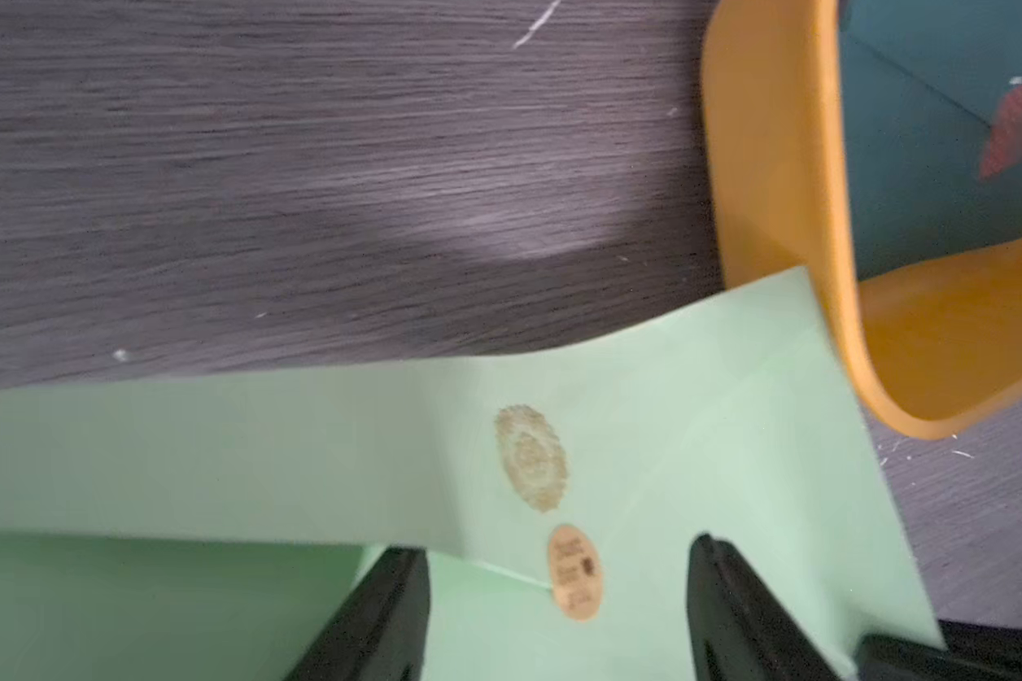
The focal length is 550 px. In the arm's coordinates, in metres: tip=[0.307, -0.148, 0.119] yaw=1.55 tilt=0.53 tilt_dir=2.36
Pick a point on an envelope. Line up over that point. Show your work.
Envelope: pixel (998, 56)
Where the gripper would land: (434, 396)
Error right in the picture: about 0.182 m
Error up in the picture: about 0.108 m
Picture right, in the arm's axes = (cos(yaw), sin(yaw)) = (cos(1.55), sin(1.55)) = (0.021, 1.000)
Picture up, in the arm's axes = (-sin(yaw), cos(yaw)) = (-1.000, 0.021)
Move = error right * picture right + error up * picture up = 0.182 * (0.021, 1.000) + 0.108 * (-1.000, 0.021) = (-0.104, 0.184) m
Goal = tip + move = (0.307, -0.148) + (-0.104, 0.184) = (0.203, 0.036) m
Distance to move = sqrt((-0.104)^2 + 0.184^2) = 0.211 m
Lined up to begin with (within 0.02 m)? 0.211 >= 0.02, so no
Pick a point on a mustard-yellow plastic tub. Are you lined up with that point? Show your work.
Mustard-yellow plastic tub: pixel (954, 331)
Where the gripper would land: (434, 396)
Error right in the picture: about 0.201 m
Error up in the picture: about 0.013 m
Picture right, in the arm's axes = (cos(yaw), sin(yaw)) = (cos(1.55), sin(1.55)) = (0.021, 1.000)
Picture up, in the arm's axes = (-sin(yaw), cos(yaw)) = (-1.000, 0.021)
Move = error right * picture right + error up * picture up = 0.201 * (0.021, 1.000) + 0.013 * (-1.000, 0.021) = (-0.009, 0.201) m
Goal = tip + move = (0.307, -0.148) + (-0.009, 0.201) = (0.298, 0.053) m
Distance to move = sqrt((-0.009)^2 + 0.201^2) = 0.201 m
Lined up (within 0.02 m)? 0.201 >= 0.02, so no
